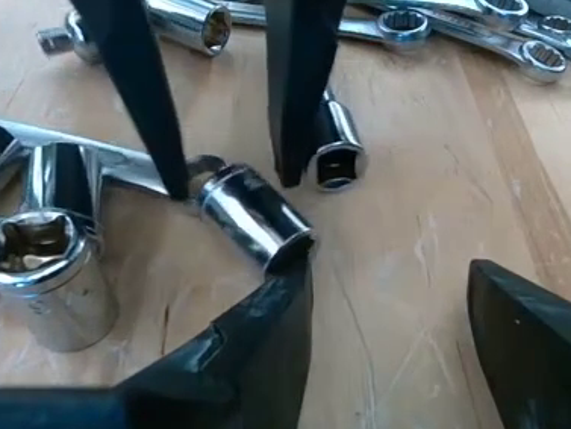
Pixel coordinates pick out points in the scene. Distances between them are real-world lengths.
Question: Kindly provide the distance between pixel (229,319) and pixel (355,32). Round it. Reply in plain English.
Answer: About 13 centimeters, straight-line.

Question: Report the depth value at pixel (180,6). Round it. Reply in plain English.
Answer: Roughly 16 centimeters from the viewpoint.

Question: Depth to pixel (44,385), please. Round it. Reply in plain English.
Answer: Maybe 10 centimeters.

Question: Compute the depth of pixel (229,319) in camera coordinates. Round it. Reply in plain English.
Answer: About 8 centimeters from the camera.

Question: Distance of pixel (355,32) from the lens? Round it. Reply in plain English.
Answer: 18 centimeters.

Question: Please identify which of pixel (385,150) and pixel (261,369) is nearest the camera. Reply in plain English.
Answer: I'd say pixel (261,369).

Question: Pixel (397,175) — depth? Round it. Reply in plain English.
Answer: Around 14 centimeters.

